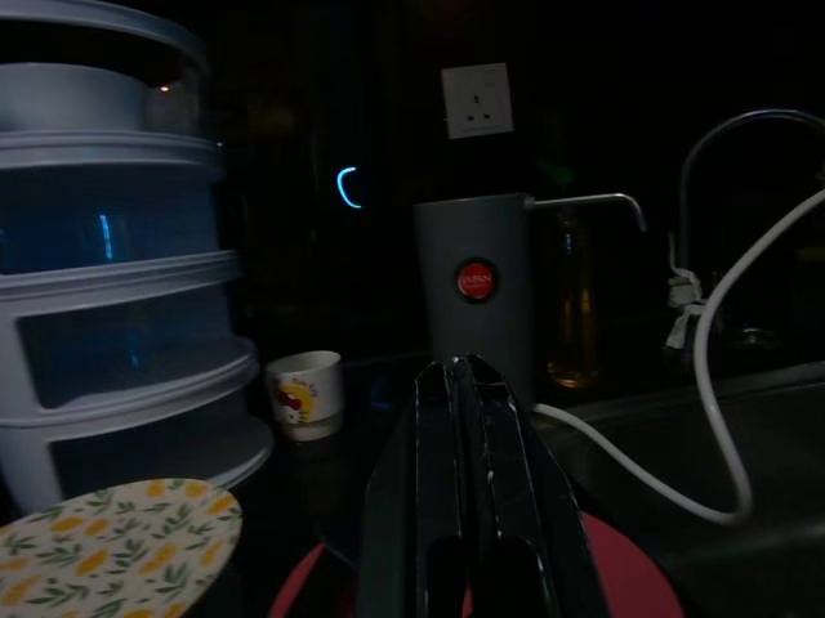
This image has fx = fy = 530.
the white cup @ (304, 383) width estimate: 0.074m
nearer item, the white cup @ (304, 383) vs the lemon-print plate: the lemon-print plate
object length the white cup @ (304, 383): 0.104m
